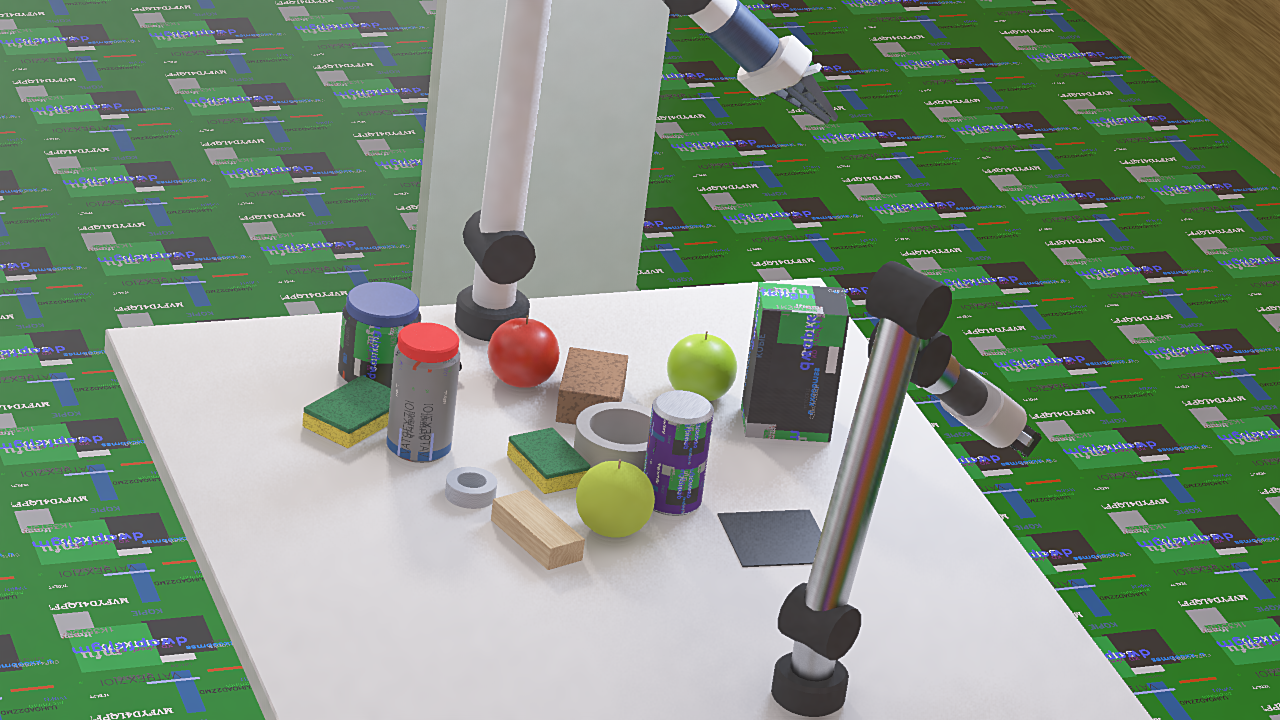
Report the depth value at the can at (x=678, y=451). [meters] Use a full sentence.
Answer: From where the picture was taken, the can at (x=678, y=451) is about 4.17 m away.
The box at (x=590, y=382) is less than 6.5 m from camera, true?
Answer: yes
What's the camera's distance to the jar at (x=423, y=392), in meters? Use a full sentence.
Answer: The scene depth at the jar at (x=423, y=392) is 4.20 m.
